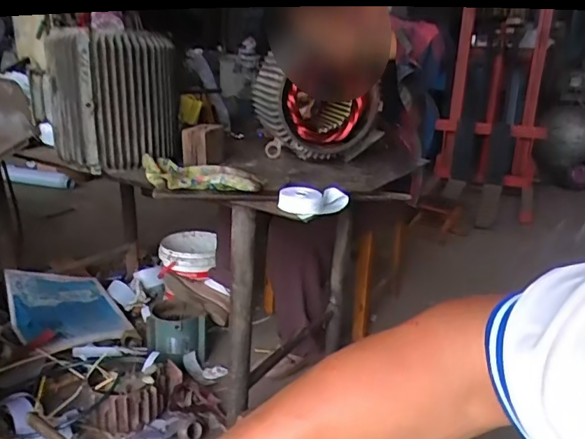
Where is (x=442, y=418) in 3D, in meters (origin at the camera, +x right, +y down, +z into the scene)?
(0.103, 0.136, 0.353)

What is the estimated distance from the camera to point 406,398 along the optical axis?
350mm

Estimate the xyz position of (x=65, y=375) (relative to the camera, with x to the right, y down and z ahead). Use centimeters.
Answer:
(-62.8, 43.0, 142.4)

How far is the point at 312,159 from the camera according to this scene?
1.241 metres

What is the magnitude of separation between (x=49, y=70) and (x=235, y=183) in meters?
0.481

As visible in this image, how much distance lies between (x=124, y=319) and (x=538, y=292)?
1657 millimetres

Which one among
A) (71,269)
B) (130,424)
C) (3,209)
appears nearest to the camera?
(130,424)

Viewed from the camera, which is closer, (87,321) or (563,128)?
(87,321)

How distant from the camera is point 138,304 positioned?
188.1 cm

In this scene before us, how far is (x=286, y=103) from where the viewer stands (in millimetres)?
1169

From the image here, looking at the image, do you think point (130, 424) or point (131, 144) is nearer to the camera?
point (131, 144)

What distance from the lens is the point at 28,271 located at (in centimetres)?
166.3

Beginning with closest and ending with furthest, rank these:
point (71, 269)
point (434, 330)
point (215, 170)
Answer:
1. point (434, 330)
2. point (215, 170)
3. point (71, 269)

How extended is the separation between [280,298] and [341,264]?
246 millimetres

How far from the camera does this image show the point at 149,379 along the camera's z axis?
1311mm

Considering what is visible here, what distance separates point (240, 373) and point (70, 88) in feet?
2.268

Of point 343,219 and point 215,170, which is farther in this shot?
point 343,219

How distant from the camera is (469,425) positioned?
35.6 centimetres

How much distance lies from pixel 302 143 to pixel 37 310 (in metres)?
1.014

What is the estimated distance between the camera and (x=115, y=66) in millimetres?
1069

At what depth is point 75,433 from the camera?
4.014ft

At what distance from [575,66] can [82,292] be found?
1955 mm

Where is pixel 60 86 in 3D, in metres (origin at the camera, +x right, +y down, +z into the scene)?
(-0.475, -0.273, 1.055)
